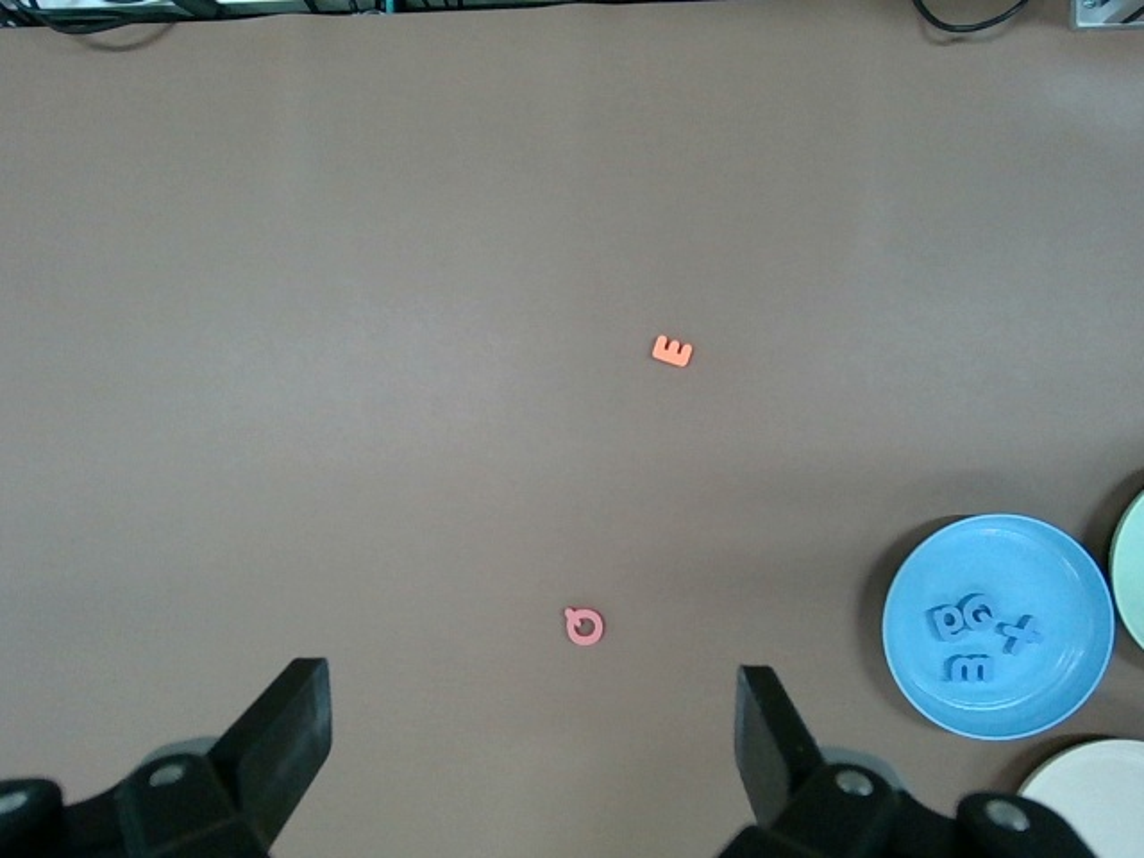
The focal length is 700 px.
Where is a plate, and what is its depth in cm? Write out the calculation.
Position in the image: (1055, 569)
Edges: (998, 515), (998, 740)
Apparent span = 740 - 515 = 225 px
Physical span ≈ 19.9 cm
Depth = focal length × physical span / apparent span = 700 × 19.9 / 225 = 61.9 cm
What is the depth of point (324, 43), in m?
0.62
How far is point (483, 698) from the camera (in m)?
0.64
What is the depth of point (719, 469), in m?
0.62
